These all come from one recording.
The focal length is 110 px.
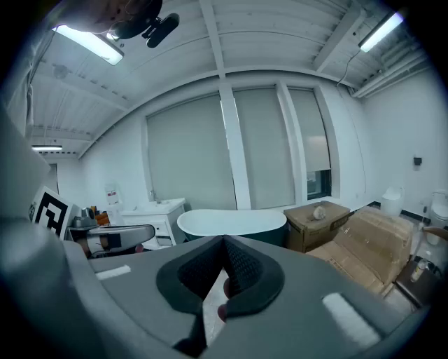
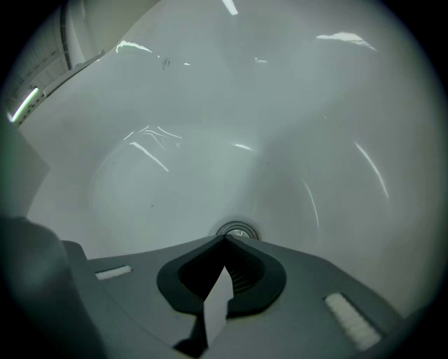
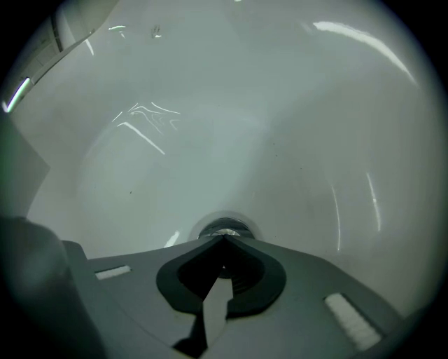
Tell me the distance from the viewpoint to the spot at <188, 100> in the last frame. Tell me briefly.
Approximately 0.18 m.

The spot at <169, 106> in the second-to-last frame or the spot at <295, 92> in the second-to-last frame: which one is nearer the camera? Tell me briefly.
Looks like the spot at <295, 92> in the second-to-last frame.

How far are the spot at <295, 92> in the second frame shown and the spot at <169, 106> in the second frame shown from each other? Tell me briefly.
Roughly 0.31 m in a straight line.

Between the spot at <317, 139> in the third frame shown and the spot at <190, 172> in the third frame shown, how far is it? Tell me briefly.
The distance is about 0.21 m.

